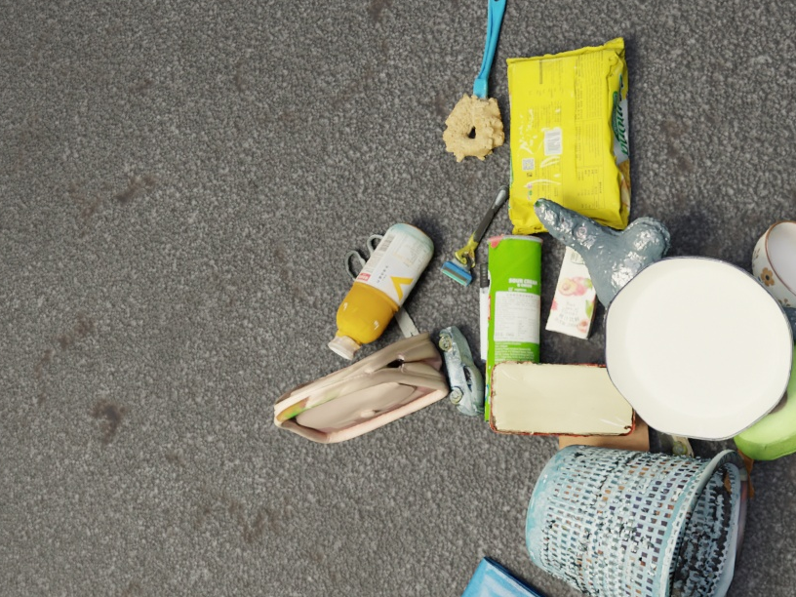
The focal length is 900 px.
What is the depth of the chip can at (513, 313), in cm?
112.3
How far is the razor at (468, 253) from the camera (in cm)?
117.7
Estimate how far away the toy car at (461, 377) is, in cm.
114.5
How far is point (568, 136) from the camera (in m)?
1.101
